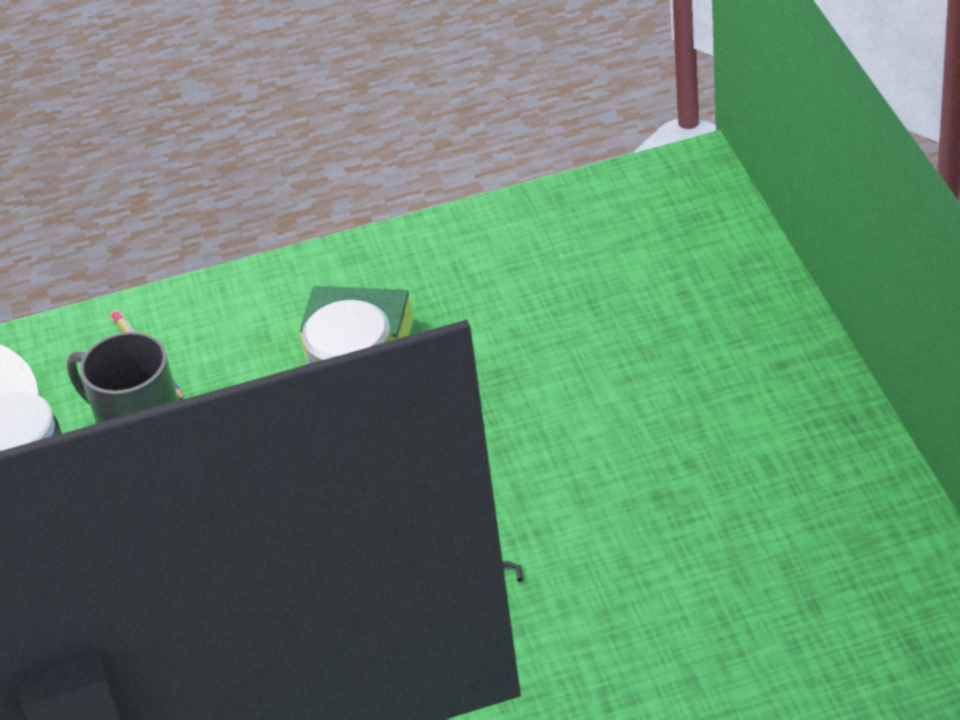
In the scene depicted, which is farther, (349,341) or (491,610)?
(349,341)

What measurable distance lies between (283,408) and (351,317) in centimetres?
54.9

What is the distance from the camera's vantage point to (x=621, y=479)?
1.92 meters

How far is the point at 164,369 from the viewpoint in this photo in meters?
1.93

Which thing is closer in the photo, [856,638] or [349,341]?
[856,638]

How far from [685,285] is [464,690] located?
58.4cm

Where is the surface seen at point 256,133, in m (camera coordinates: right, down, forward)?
(-0.370, -0.375, 3.783)

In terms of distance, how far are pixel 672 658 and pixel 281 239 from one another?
6.278 ft

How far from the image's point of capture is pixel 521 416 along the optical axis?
6.496 feet

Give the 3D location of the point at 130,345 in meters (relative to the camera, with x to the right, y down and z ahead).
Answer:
(-0.301, -0.013, 1.968)

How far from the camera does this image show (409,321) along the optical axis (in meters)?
2.06

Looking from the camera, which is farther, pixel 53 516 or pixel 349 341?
pixel 349 341

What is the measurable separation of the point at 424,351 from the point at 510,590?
1.633 ft

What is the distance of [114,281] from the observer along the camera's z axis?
355.4 centimetres

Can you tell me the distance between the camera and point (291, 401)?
138.1 centimetres

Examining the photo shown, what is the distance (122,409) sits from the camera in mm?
1922

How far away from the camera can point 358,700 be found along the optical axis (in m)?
1.59

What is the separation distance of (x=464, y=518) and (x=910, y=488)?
52.7 centimetres

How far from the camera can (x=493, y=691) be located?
1630 mm

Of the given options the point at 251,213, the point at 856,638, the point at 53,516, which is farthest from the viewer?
the point at 251,213

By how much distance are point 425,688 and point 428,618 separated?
2.91 inches

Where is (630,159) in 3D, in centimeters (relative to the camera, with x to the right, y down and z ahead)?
(14.6, -19.4, 221.2)

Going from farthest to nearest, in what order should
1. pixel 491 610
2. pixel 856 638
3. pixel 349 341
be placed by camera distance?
pixel 349 341 > pixel 856 638 > pixel 491 610
